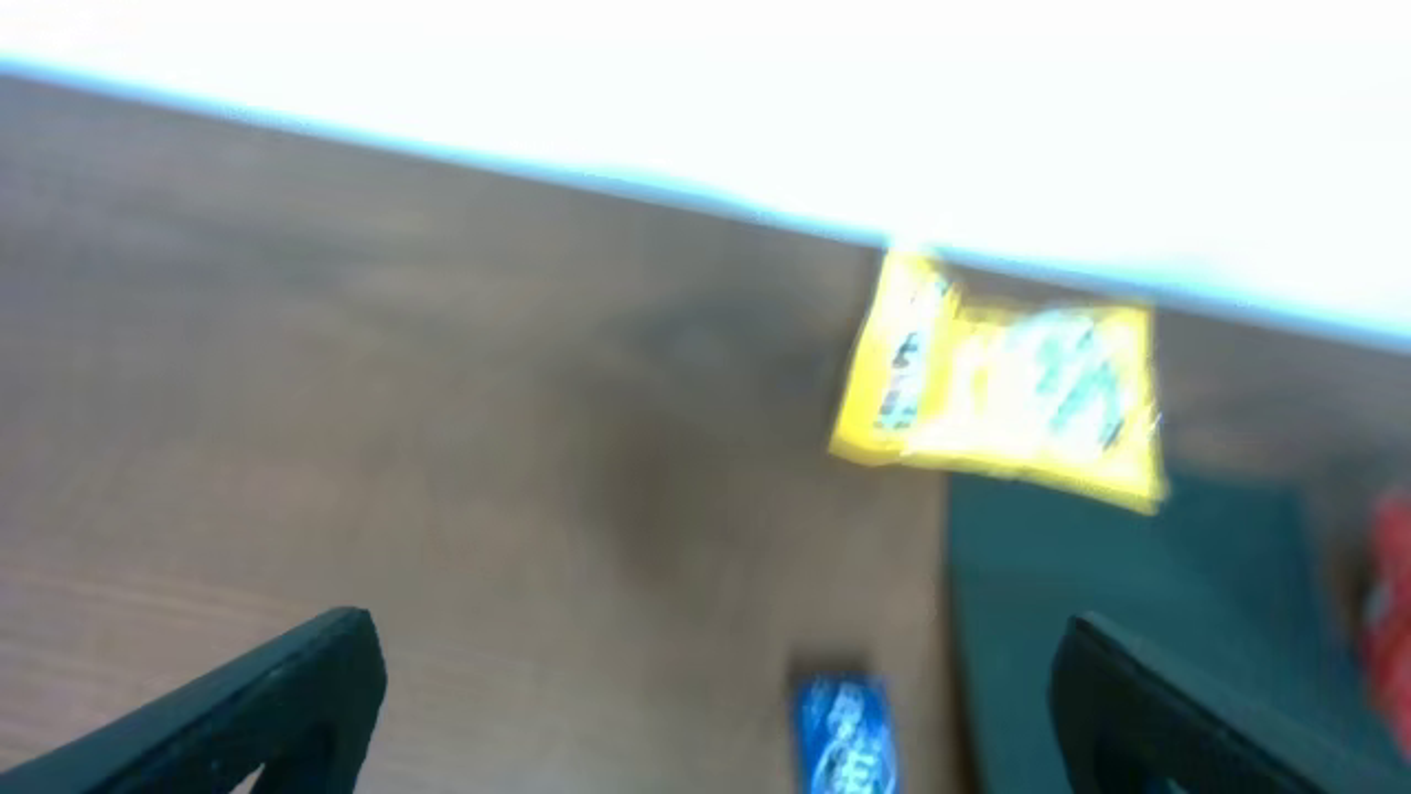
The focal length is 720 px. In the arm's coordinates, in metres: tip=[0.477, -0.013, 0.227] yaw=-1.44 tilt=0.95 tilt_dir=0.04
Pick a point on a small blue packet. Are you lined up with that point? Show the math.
Small blue packet: at (841, 702)
Spot straight below the gripper: (639, 738)
Gap right in the image ≈ 0.082 m
Gap up in the image ≈ 0.013 m
Image right, in the arm's axes = (cos(yaw), sin(yaw)) = (cos(-1.44), sin(-1.44)) = (0.130, -0.991)
Image up, in the arm's axes = (-sin(yaw), cos(yaw)) = (0.991, 0.130)
Move = gap right × image right + gap up × image up = 0.082 × (0.130, -0.991) + 0.013 × (0.991, 0.130) = (0.024, -0.080) m
New position = tip + move = (0.477, -0.013) + (0.024, -0.080) = (0.501, -0.093) m
Distance to move = √(0.024² + (-0.080)²) = 0.084 m
Lined up (within 0.02 m)? 0.084 ≥ 0.02, so no
